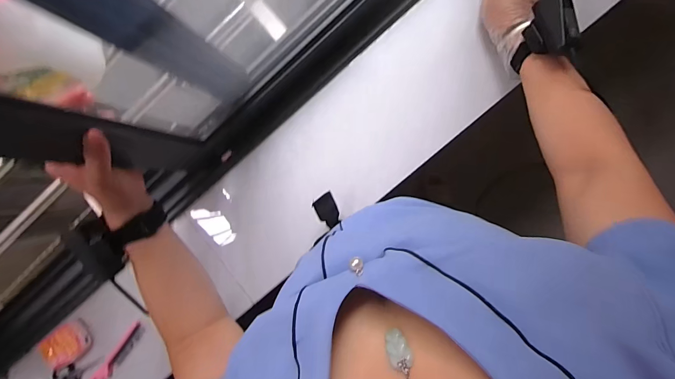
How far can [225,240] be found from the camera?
1.806 feet

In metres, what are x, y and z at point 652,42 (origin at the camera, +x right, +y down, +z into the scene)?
(1.352, -0.631, 1.434)

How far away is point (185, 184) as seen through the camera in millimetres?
544

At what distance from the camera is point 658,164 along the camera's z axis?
155.7cm

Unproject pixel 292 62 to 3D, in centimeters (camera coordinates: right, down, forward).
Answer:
(-6.4, -17.9, 46.8)

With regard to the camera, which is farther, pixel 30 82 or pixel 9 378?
pixel 9 378

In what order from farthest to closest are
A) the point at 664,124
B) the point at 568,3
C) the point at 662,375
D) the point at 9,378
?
1. the point at 664,124
2. the point at 9,378
3. the point at 568,3
4. the point at 662,375

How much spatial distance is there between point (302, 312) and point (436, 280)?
0.317 feet

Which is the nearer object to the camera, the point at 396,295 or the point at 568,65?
the point at 396,295

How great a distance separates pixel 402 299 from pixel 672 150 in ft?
6.34

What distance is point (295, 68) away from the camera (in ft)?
1.54

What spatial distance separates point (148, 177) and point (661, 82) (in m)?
1.97

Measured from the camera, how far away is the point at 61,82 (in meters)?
0.54

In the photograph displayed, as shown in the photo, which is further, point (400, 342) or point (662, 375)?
point (400, 342)

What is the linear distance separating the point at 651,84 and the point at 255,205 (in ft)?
6.05

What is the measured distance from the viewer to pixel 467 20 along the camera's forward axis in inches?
18.89

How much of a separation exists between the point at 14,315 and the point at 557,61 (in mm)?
930

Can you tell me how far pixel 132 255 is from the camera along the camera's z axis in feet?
1.25

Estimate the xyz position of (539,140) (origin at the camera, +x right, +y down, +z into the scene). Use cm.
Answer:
(24.1, -5.8, 39.8)

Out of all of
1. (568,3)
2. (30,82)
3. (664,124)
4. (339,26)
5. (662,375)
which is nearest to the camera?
(662,375)

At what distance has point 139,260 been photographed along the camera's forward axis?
38.3 cm

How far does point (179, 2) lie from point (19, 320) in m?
0.64

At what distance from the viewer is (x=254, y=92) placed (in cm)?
46.9
